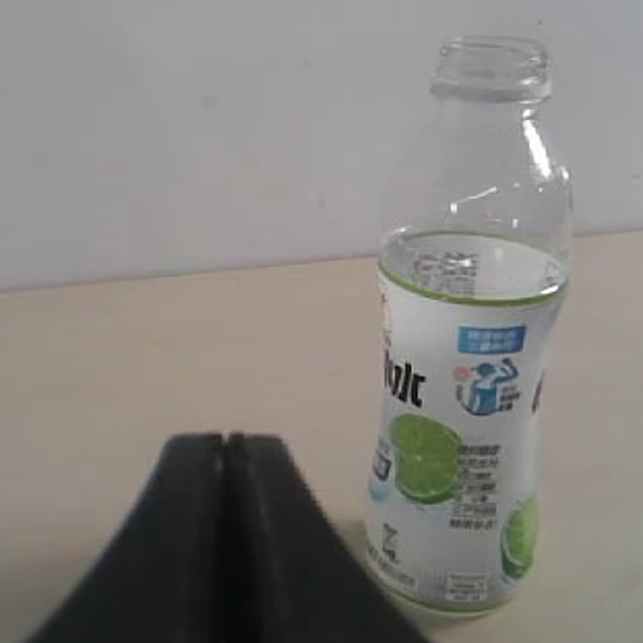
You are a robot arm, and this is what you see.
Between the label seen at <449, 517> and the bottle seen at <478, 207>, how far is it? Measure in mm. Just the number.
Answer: 124
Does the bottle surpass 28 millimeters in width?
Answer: Yes
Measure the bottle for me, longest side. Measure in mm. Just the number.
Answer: 222
